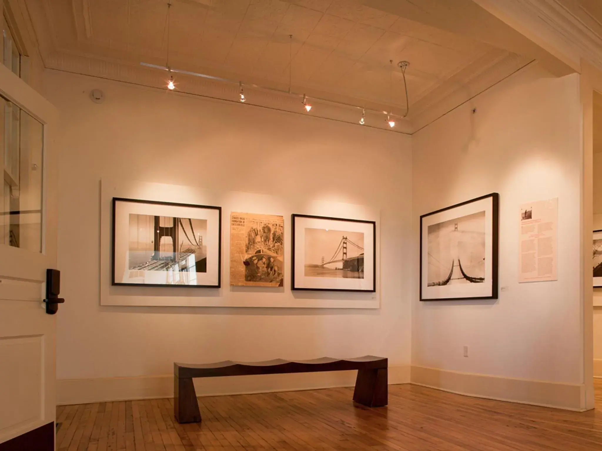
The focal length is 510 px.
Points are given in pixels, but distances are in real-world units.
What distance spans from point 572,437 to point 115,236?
463cm

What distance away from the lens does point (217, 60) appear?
5.82m

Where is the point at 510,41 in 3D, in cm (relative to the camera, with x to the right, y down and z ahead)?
(181, -160, 443)

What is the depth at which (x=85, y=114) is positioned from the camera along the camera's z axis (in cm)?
562

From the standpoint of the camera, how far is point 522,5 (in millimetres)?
4395

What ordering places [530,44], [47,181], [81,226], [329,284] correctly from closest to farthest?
1. [47,181]
2. [530,44]
3. [81,226]
4. [329,284]

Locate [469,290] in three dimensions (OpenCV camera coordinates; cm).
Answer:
(195, 75, 591)

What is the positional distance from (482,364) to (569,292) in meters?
1.37

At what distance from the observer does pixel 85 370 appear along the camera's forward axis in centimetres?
530

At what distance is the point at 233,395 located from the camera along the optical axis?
578 cm

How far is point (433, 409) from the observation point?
5008 millimetres

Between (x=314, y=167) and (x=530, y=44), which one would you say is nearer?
(x=530, y=44)

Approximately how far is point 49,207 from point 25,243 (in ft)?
0.99

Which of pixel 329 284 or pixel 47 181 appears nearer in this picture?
pixel 47 181

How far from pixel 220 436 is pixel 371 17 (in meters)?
3.98

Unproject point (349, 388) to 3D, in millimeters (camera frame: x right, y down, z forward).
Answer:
(601, 2026, 6352)

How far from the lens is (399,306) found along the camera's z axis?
6.93 meters

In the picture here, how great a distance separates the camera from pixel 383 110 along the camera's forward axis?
22.9 feet

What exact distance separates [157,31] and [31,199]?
2662 millimetres

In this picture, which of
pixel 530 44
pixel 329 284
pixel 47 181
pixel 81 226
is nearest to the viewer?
pixel 47 181

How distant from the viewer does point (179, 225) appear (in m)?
5.80

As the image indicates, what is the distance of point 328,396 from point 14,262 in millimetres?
3818

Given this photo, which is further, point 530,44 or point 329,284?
point 329,284
